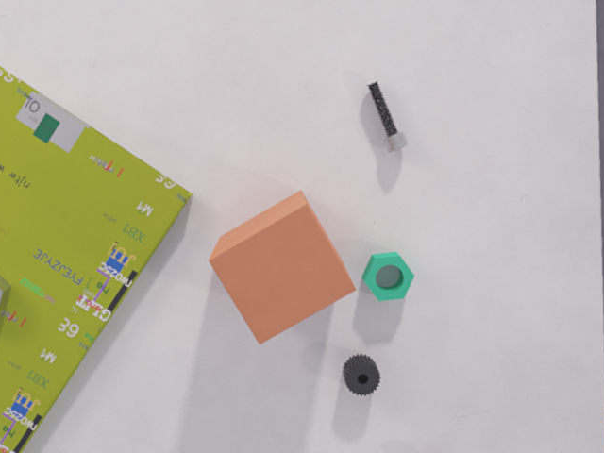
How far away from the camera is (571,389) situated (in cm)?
44.0

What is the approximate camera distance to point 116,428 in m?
0.43

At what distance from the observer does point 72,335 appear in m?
0.41

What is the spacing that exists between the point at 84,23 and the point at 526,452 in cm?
36.9

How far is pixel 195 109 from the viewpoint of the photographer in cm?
40.7

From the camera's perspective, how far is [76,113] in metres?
0.41

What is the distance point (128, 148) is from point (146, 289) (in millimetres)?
84

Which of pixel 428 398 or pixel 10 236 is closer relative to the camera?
pixel 10 236

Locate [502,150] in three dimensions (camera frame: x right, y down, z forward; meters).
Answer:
(0.117, -0.044, 0.417)

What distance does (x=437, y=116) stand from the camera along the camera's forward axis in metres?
0.41

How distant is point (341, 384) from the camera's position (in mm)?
434

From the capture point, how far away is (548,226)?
425 millimetres

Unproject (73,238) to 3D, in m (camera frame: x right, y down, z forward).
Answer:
(-0.131, 0.007, 0.403)

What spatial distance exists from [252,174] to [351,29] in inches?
3.93

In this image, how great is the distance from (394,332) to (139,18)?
236 mm
